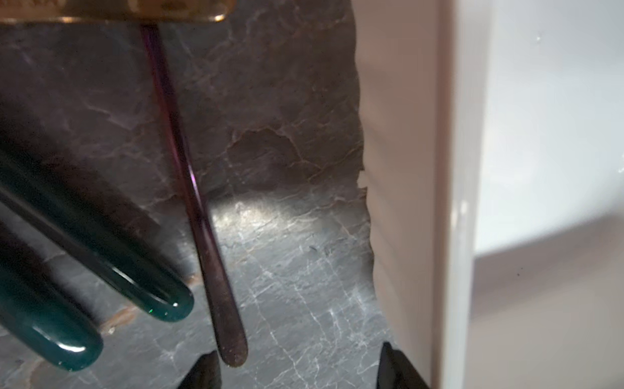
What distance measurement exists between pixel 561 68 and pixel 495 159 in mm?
39

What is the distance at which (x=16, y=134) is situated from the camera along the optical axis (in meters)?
0.09

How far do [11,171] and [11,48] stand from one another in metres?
0.03

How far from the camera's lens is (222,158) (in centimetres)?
10.9

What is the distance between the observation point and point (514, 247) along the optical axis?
160 millimetres

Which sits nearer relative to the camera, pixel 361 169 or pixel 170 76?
pixel 170 76

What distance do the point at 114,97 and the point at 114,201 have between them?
0.101ft

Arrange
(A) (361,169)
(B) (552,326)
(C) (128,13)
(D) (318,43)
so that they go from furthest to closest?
(B) (552,326) > (A) (361,169) > (D) (318,43) > (C) (128,13)

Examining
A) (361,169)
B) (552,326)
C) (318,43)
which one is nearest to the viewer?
(318,43)

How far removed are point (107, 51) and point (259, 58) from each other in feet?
0.13

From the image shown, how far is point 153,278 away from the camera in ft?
0.35

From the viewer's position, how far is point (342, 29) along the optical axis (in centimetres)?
10.3

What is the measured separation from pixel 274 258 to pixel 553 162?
12.4cm

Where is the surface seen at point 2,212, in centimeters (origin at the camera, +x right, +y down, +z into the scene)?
(-9.1, 0.5, 9.7)

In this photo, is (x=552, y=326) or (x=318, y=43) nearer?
(x=318, y=43)

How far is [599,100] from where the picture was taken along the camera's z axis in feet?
0.46

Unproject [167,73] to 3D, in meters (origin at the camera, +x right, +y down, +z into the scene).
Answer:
(-0.041, -0.032, 0.092)

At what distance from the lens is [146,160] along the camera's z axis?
0.10 meters

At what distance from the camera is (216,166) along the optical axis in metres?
0.11

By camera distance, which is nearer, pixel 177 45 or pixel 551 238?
pixel 177 45

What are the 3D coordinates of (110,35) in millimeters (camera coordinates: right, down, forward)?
(-54, -40, 87)

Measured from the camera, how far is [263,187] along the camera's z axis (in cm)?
11.7

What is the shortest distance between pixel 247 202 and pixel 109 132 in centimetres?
4.7
